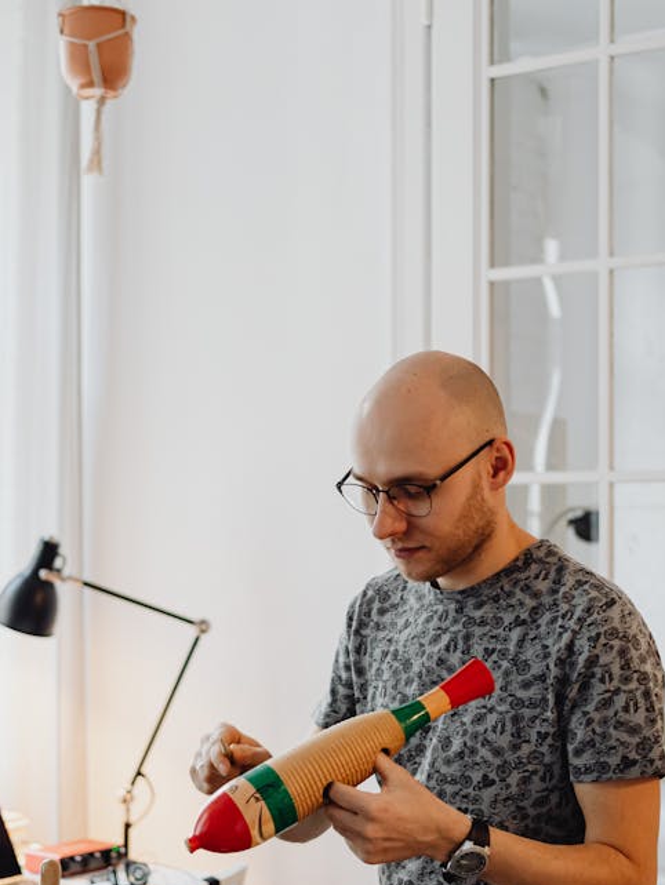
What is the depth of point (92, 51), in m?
3.07
